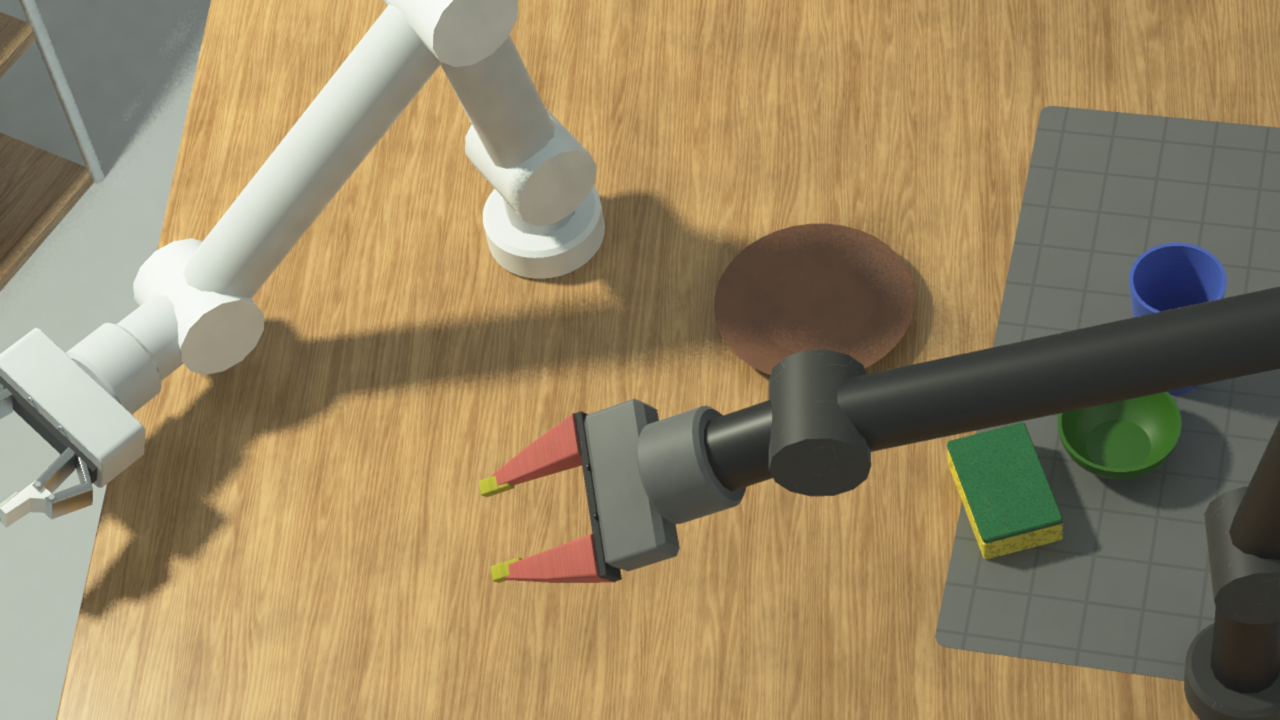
[request] What distance separates the sponge at (1004, 490) from the bowl at (1122, 436)?
[reply] Around 11 cm
[request] For this image, determine the depth of the plate at (814, 296).
[reply] Around 229 cm
[request] How far away does the sponge at (1004, 490) sit from the point where this was shot?
[reply] Around 212 cm
[request] How far from the camera would you say the point at (531, 179) is?
[reply] Around 224 cm
[request] How far does the point at (1117, 134) lie from the point of view of this shot?
[reply] Around 236 cm
[request] Looking at this photo, what's the depth of the bowl at (1122, 436)?
[reply] Around 217 cm
[request] Is the point at (1038, 651) more than 450 cm from where the picture was taken?
[reply] No
[request] What is the direct line distance between the point at (1051, 187) and the plate at (814, 296)?
[reply] Around 22 cm
